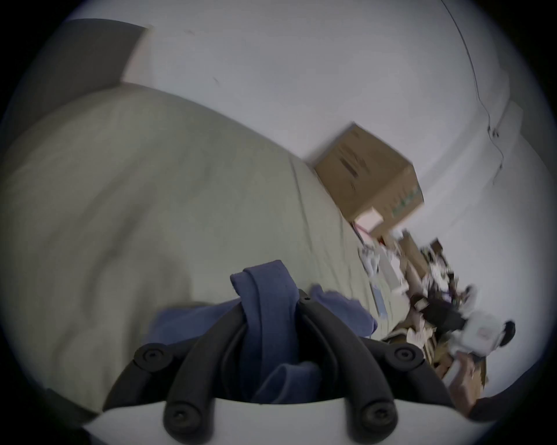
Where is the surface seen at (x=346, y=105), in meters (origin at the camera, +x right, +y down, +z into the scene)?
(0.467, -0.818, 0.896)

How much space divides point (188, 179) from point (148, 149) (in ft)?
0.47

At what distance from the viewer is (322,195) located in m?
0.87

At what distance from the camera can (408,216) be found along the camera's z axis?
3.263 ft

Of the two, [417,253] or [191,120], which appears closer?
[191,120]

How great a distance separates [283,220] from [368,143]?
850 mm

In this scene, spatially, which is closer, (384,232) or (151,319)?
(151,319)

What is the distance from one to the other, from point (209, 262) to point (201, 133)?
0.49 meters

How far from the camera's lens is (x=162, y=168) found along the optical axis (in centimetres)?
28.6

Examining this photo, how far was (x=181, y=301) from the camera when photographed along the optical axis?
17.2 cm

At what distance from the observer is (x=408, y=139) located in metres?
1.14

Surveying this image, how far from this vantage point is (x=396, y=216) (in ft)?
3.17

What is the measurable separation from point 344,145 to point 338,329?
1.22 m

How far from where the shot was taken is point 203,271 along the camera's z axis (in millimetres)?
220

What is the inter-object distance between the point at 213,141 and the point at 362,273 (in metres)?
0.73

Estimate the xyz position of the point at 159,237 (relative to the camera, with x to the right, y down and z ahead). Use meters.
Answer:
(-0.177, 0.021, 0.204)

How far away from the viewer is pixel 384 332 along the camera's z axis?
405mm

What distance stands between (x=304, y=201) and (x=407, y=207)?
82.1 cm

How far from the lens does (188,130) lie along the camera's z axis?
454 mm

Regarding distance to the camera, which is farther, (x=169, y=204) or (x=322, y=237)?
(x=322, y=237)

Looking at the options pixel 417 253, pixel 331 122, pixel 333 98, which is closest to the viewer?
pixel 333 98

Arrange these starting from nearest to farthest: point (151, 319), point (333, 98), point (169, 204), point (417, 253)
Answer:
point (151, 319)
point (169, 204)
point (333, 98)
point (417, 253)

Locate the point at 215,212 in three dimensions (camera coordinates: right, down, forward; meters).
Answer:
(-0.125, -0.022, 0.311)
